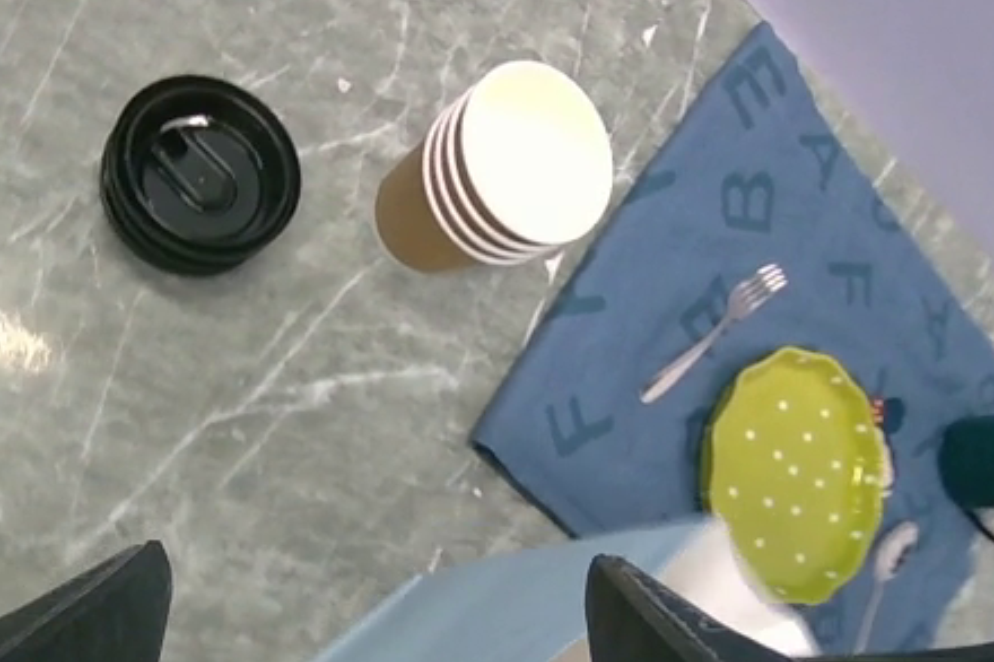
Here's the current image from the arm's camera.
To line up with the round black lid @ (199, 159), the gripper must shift left.
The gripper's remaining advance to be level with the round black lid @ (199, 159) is 30.8 cm.
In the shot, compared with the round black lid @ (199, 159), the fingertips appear lower.
